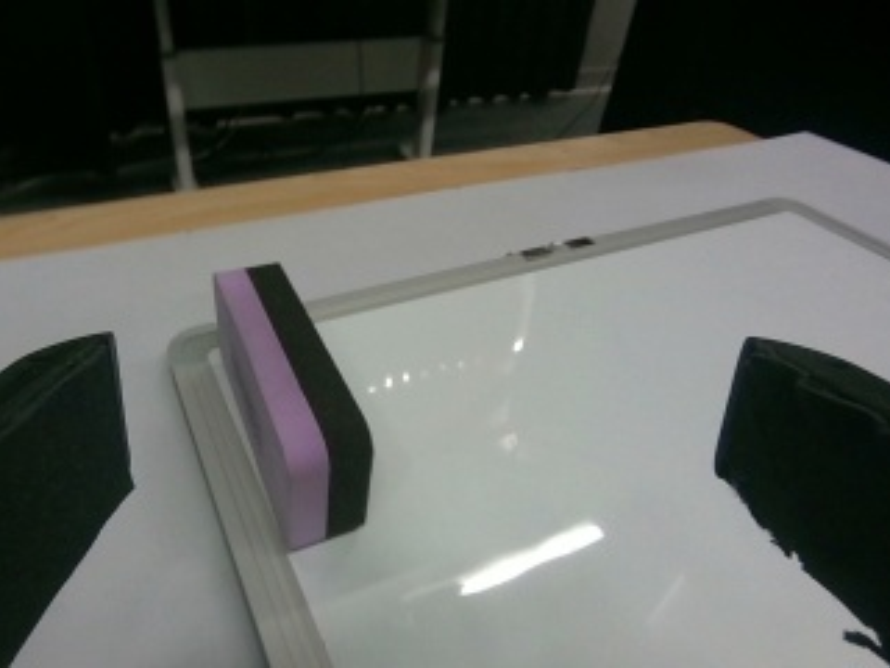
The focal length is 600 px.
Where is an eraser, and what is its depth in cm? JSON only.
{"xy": [296, 404], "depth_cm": 18.8}
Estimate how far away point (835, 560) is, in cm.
7.0
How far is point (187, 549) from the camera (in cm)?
21.3
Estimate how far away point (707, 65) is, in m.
1.125
